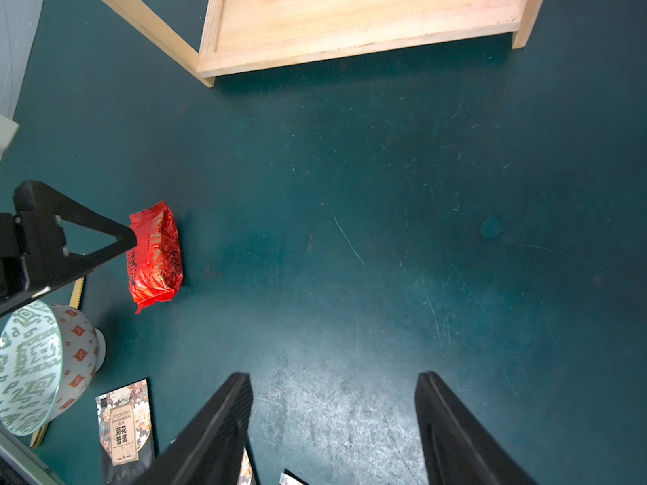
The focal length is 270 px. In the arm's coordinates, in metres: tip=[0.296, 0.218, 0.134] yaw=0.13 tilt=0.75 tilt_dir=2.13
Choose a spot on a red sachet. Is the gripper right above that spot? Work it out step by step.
Red sachet: at (155, 270)
Going straight down, the gripper lands at: (385, 341)
Error right in the image ≈ -0.217 m
Error up in the image ≈ 0.053 m
Image right, in the arm's axes = (cos(yaw), sin(yaw)) = (cos(0.13), sin(0.13)) = (0.992, 0.130)
Image up, in the arm's axes = (-sin(yaw), cos(yaw)) = (-0.130, 0.992)
Move = error right · image right + error up · image up = -0.217 · (0.992, 0.130) + 0.053 · (-0.130, 0.992) = (-0.222, 0.024) m
Goal = tip + move = (0.296, 0.218) + (-0.222, 0.024) = (0.074, 0.242) m
Length of the move = √((-0.222)² + 0.024²) = 0.223 m
Lined up (within 0.02 m)? 0.223 ≥ 0.02, so no
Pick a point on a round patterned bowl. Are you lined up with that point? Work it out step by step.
Round patterned bowl: at (49, 356)
Going straight down, the gripper lands at: (385, 341)
Error right in the image ≈ -0.378 m
Error up in the image ≈ -0.034 m
Image right, in the arm's axes = (cos(yaw), sin(yaw)) = (cos(0.13), sin(0.13)) = (0.992, 0.130)
Image up, in the arm's axes = (-sin(yaw), cos(yaw)) = (-0.130, 0.992)
Move = error right · image right + error up · image up = -0.378 · (0.992, 0.130) + (-0.034) · (-0.130, 0.992) = (-0.371, -0.083) m
Goal = tip + move = (0.296, 0.218) + (-0.371, -0.083) = (-0.075, 0.135) m
Length of the move = √((-0.371)² + (-0.083)²) = 0.380 m
Lined up (within 0.02 m)? 0.380 ≥ 0.02, so no
